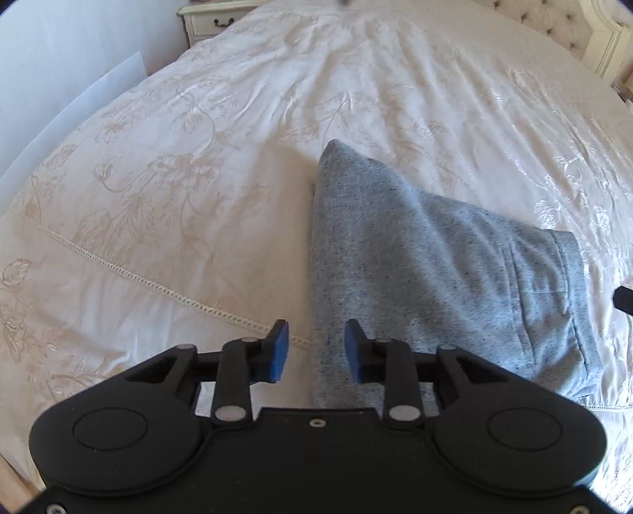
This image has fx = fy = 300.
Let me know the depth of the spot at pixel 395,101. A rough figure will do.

34 cm.

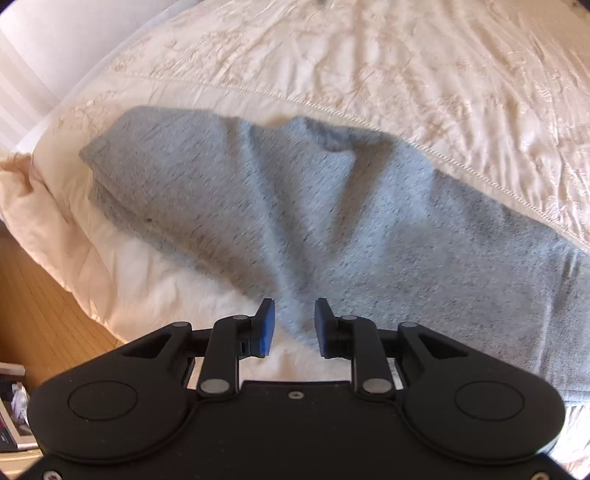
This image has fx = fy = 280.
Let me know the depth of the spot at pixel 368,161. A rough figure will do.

27 cm.

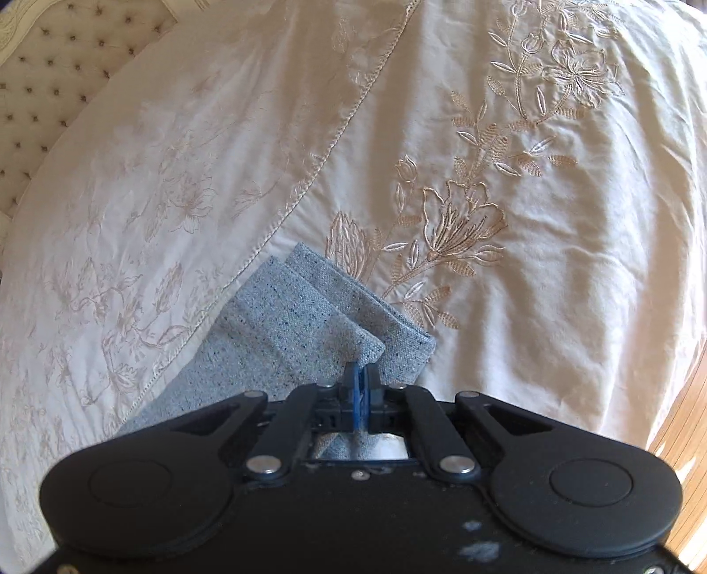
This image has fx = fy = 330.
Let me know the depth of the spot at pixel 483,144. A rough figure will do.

19 cm.

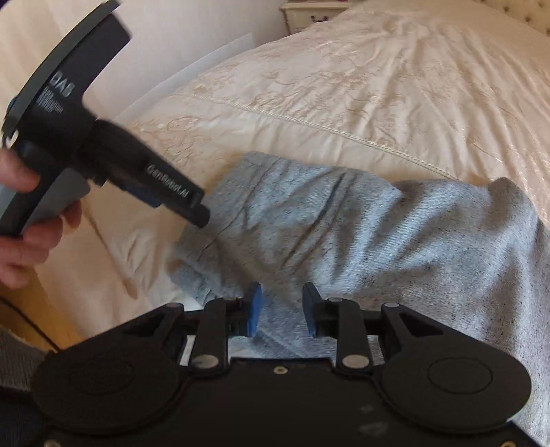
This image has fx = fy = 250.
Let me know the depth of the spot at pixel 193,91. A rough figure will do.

42 cm.

